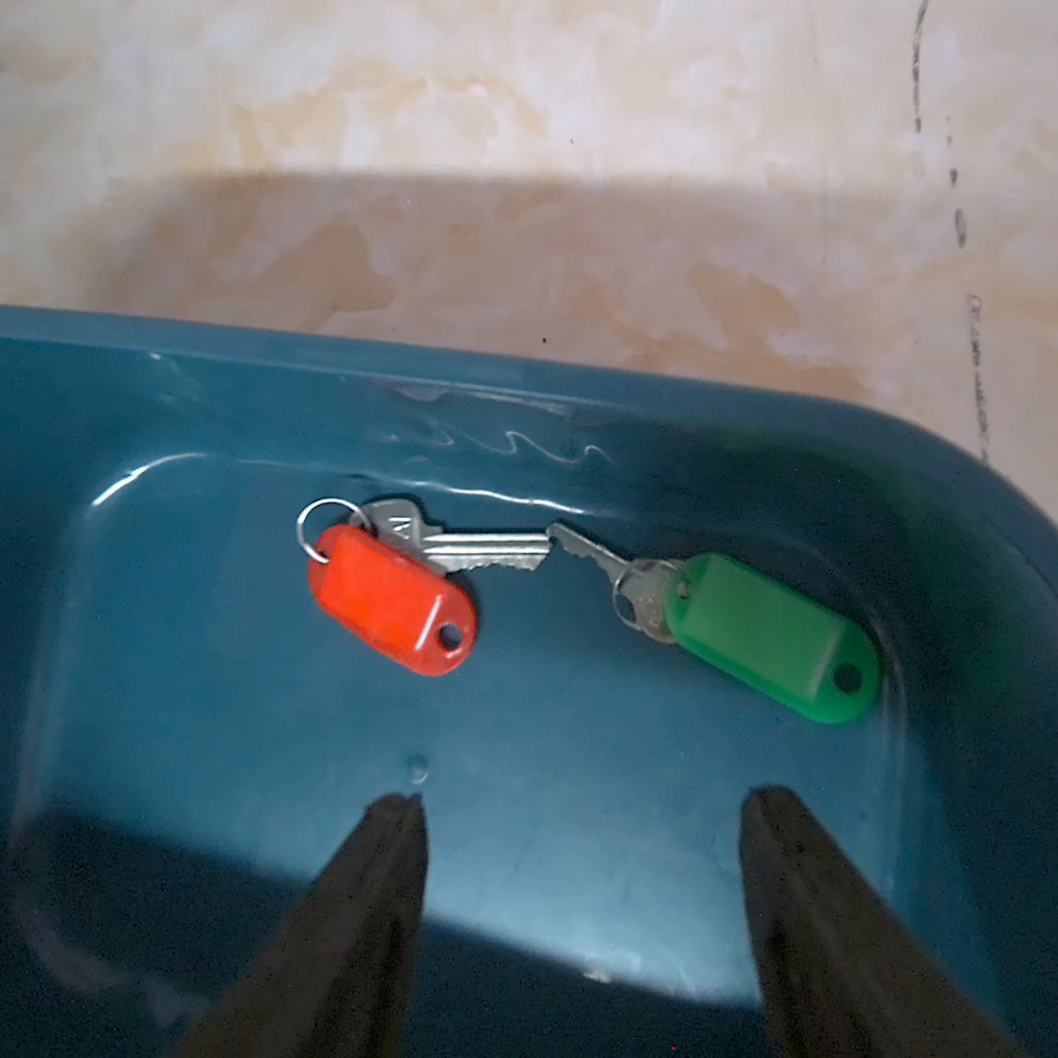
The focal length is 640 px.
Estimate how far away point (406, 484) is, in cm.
16.6
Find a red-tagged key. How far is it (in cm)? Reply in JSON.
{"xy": [402, 605], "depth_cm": 15.8}
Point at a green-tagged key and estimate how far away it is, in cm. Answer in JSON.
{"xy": [793, 649], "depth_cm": 14.2}
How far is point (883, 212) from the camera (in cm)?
15.5
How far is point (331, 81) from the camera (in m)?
0.187
